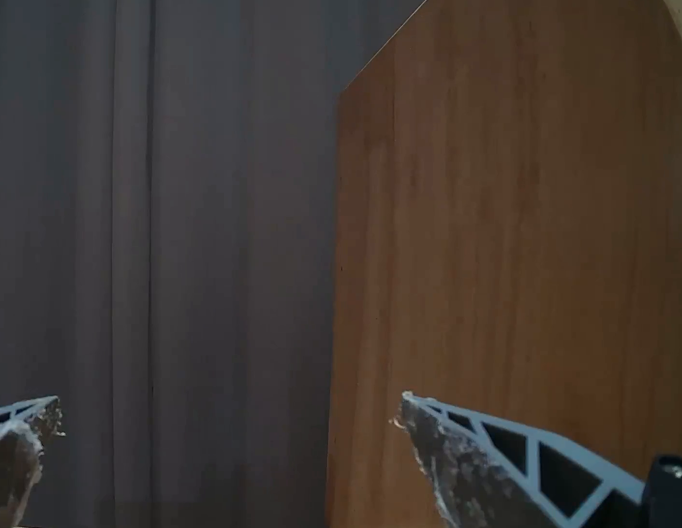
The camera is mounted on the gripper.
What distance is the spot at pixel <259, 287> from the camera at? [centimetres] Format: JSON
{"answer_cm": 93.2}
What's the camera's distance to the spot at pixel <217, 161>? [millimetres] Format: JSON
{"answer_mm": 915}
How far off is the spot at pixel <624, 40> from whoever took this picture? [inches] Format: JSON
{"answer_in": 4.8}
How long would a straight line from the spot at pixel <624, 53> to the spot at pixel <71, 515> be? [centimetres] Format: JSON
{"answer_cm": 110.5}
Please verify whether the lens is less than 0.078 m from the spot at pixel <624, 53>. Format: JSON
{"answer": false}
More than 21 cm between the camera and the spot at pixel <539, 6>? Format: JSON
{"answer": false}
